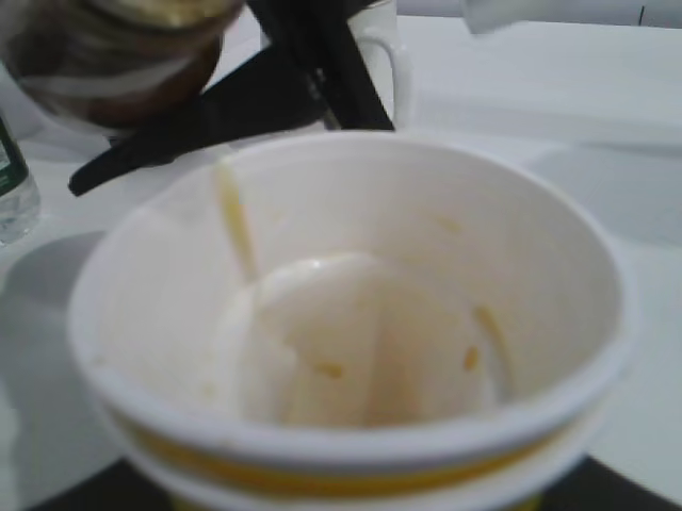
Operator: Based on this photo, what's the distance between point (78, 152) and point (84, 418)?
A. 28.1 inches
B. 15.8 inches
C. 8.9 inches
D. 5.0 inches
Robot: C
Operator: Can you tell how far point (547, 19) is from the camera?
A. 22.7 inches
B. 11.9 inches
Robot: A
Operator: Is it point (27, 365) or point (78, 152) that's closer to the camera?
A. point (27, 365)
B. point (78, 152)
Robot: A
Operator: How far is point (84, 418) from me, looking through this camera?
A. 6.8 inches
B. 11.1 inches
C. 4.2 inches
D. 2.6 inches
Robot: A
